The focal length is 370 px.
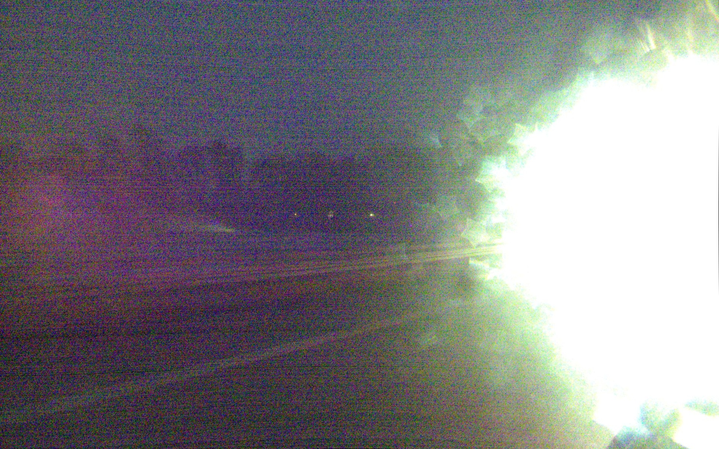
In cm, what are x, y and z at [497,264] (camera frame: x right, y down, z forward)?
(519, 155, 1354)

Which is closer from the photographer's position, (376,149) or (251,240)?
(376,149)

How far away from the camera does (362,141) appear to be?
2229 mm

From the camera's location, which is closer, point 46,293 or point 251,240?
point 46,293

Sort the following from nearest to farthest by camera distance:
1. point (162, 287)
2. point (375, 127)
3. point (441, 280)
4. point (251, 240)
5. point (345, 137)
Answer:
point (345, 137) < point (375, 127) < point (162, 287) < point (441, 280) < point (251, 240)

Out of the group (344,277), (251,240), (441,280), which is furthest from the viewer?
(251,240)

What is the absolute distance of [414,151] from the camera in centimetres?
2143

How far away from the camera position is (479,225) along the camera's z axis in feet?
79.0

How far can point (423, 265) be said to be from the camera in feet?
36.2

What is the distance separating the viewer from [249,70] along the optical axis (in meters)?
1.52

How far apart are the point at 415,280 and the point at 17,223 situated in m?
101

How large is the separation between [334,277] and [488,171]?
21443mm

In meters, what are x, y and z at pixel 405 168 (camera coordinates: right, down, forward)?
(2.89, -2.81, 21.07)

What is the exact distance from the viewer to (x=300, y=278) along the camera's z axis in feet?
27.8

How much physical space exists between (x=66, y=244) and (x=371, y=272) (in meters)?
52.2

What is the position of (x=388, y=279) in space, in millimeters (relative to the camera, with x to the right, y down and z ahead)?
(909, 1505, 9828)

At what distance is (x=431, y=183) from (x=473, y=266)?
26.3ft

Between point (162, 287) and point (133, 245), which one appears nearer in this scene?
point (162, 287)

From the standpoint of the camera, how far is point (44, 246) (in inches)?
1726

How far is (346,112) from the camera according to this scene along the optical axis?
71.8 inches

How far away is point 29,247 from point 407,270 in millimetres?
48380

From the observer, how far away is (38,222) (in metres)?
79.9

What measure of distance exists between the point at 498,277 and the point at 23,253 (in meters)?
43.3
